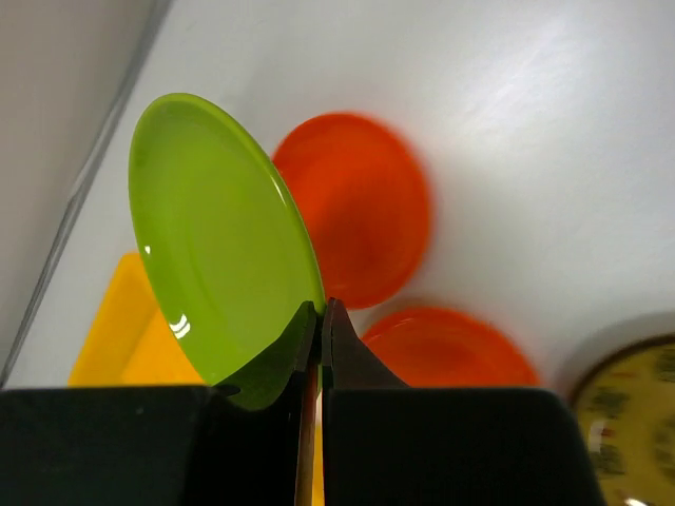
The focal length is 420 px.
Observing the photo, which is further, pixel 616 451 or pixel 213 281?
pixel 616 451

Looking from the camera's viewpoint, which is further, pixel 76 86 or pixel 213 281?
pixel 76 86

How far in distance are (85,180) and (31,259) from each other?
0.180 m

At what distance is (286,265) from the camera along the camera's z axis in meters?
0.165

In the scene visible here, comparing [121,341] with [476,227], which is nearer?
[476,227]

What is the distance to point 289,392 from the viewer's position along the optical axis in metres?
0.072

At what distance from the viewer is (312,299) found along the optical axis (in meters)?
0.136

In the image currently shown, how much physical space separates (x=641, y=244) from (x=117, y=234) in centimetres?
51.5

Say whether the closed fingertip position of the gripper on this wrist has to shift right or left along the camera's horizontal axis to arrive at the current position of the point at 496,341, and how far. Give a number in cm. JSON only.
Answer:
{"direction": "right", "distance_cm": 10.9}

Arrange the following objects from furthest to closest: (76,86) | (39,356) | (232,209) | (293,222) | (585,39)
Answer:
(39,356) > (76,86) > (585,39) > (232,209) > (293,222)

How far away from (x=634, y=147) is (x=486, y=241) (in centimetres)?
9.7

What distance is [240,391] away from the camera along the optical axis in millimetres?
72

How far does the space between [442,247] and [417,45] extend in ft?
0.460

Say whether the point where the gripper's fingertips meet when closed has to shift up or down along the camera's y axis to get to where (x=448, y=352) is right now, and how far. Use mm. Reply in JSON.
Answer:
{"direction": "down", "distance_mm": 50}

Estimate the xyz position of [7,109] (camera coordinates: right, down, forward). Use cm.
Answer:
(-33.5, -14.9, 41.6)

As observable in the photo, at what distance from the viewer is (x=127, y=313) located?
45.7 centimetres

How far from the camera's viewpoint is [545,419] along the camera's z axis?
31 millimetres

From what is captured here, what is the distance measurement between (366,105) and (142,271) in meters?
0.257

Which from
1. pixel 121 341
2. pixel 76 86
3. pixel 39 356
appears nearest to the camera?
pixel 76 86

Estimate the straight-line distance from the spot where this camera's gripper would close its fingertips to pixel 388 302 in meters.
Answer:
0.179

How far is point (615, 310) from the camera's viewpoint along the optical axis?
0.248 m

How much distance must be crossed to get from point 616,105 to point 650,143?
28 mm

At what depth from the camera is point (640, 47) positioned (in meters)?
0.224

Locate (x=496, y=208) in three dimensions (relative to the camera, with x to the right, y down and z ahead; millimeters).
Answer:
(103, -32, 274)

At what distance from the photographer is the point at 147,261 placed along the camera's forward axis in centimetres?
23.0

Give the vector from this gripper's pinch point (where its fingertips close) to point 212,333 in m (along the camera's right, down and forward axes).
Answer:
(-0.061, 0.021, 0.069)

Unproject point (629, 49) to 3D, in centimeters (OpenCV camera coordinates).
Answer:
(15.9, -11.4, 22.6)
